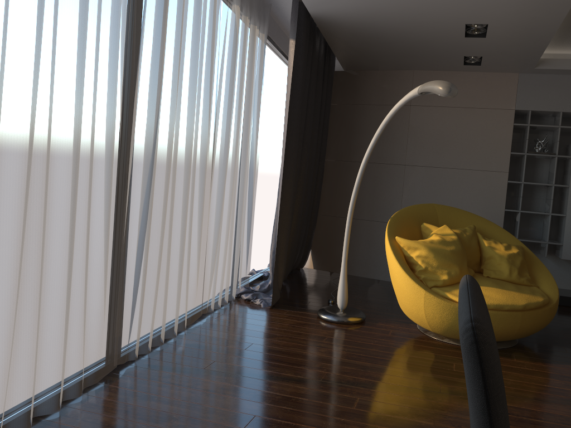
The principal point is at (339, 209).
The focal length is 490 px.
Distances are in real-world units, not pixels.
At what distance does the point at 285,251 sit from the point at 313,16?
2050 mm

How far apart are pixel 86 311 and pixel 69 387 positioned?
345 millimetres

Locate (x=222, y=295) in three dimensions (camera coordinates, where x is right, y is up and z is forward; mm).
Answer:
(-978, -725, 4108)

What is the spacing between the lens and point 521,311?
3491 millimetres

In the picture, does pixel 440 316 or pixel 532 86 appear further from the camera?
pixel 532 86

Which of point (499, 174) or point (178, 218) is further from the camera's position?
point (499, 174)

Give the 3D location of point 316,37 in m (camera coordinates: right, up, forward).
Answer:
(-0.23, 1.72, 4.91)

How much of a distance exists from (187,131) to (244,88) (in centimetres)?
119

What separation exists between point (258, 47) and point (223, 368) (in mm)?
2848

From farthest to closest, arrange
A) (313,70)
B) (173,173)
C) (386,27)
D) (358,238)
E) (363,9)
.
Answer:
(358,238) > (313,70) > (386,27) > (363,9) > (173,173)

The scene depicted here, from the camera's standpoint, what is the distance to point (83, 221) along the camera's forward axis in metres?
2.23

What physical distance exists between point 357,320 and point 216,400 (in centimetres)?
170

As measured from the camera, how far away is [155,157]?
2.79 m

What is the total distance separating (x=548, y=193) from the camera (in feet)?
18.4

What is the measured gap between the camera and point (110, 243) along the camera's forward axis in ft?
8.12

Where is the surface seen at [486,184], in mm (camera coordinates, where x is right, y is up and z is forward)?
(1662, 282, 5542)

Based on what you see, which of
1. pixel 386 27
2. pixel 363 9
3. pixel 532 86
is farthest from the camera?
pixel 532 86

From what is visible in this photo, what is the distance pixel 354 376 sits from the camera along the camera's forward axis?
286 cm

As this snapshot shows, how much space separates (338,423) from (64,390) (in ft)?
4.15

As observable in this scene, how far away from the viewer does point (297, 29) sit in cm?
436

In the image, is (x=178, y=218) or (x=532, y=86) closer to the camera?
(x=178, y=218)

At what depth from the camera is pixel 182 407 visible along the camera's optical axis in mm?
2309

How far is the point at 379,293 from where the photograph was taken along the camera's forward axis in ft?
16.9
